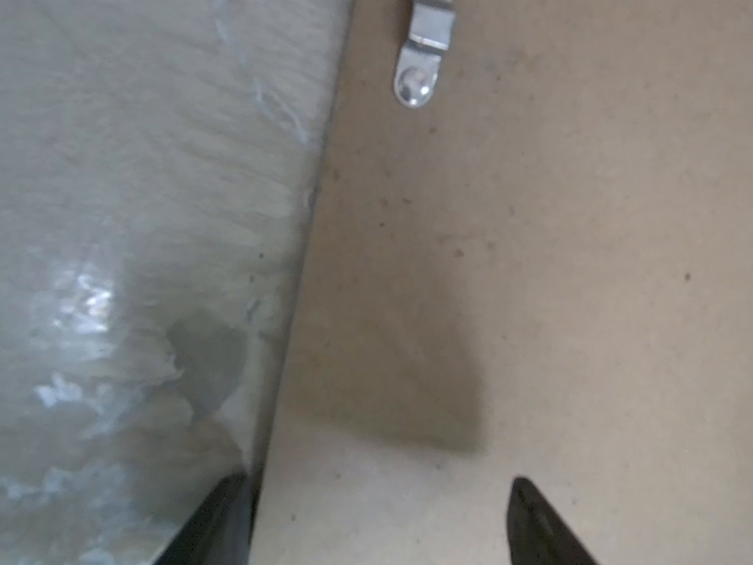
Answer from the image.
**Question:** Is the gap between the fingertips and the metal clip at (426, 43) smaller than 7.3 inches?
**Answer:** yep

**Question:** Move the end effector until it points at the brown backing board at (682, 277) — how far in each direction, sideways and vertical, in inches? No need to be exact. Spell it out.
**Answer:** right by three inches / up by one inch

